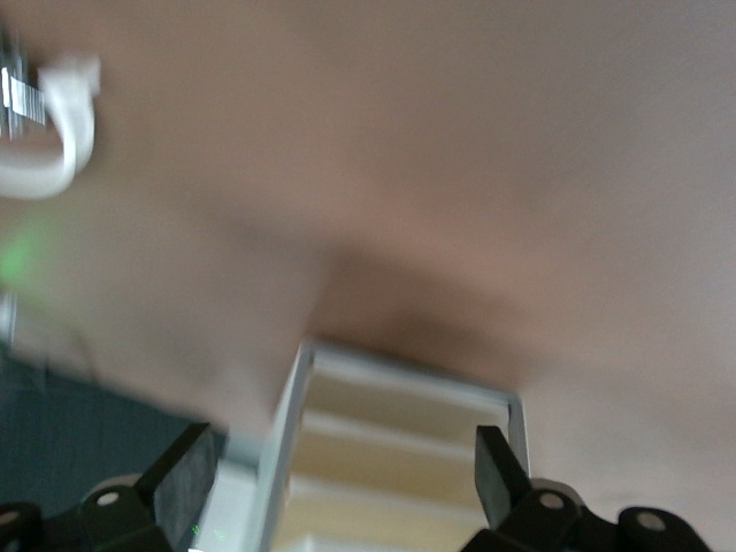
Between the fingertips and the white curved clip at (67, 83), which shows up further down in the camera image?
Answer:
the fingertips
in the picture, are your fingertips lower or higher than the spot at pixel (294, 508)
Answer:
higher
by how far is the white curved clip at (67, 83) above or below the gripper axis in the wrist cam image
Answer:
up 0.170 metres
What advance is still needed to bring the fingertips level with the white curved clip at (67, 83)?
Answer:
0.111 metres
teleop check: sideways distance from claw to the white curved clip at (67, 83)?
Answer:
left 0.169 metres
